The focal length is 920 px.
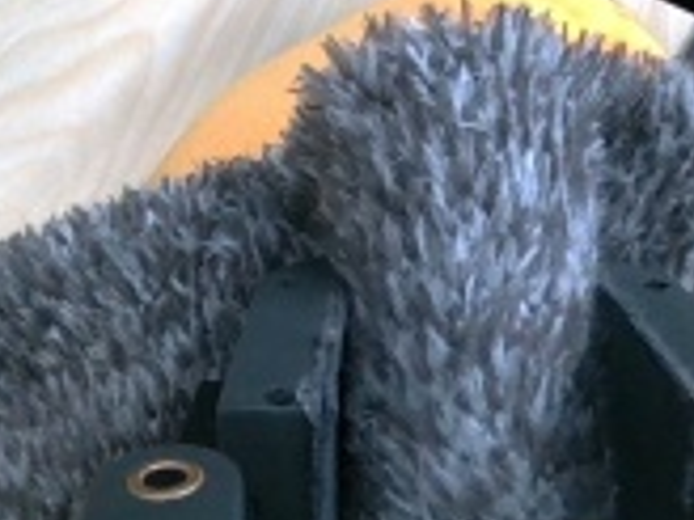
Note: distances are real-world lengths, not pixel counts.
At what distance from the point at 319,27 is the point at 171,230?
239 mm

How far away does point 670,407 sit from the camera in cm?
7.7

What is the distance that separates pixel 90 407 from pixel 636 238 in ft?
0.224

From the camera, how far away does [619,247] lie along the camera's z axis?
0.112m

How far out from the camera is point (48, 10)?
0.295m

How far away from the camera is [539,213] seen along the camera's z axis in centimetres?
9.4

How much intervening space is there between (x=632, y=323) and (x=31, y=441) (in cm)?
6.8

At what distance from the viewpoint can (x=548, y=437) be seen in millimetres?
89

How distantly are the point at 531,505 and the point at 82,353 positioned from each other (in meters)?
0.054

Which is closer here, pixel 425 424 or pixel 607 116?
pixel 425 424

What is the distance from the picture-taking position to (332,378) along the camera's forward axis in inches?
3.31

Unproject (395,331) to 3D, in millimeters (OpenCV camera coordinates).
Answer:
(5, 7, 92)

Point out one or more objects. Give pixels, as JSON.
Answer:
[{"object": "fruit", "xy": [251, 112]}]

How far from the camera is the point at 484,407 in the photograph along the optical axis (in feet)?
0.291

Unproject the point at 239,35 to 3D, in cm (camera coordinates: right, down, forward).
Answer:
(-3.7, -7.7, 31.9)

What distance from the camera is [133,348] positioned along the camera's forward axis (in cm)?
10.8
